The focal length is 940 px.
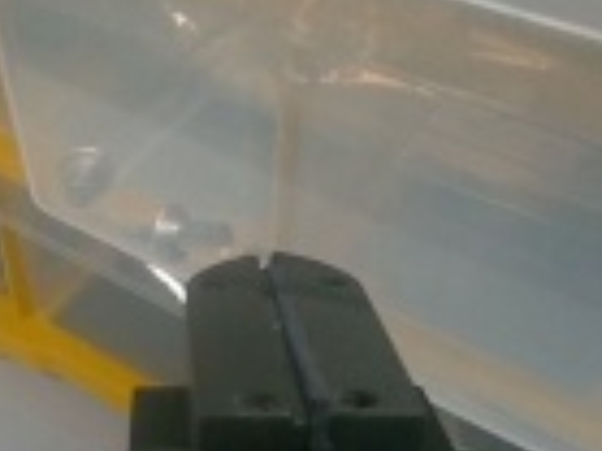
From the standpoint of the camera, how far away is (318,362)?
91 mm

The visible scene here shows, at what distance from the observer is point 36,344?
1.239 feet

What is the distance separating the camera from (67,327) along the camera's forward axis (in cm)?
38.0

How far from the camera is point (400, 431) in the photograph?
0.08m

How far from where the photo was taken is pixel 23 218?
1.079 ft
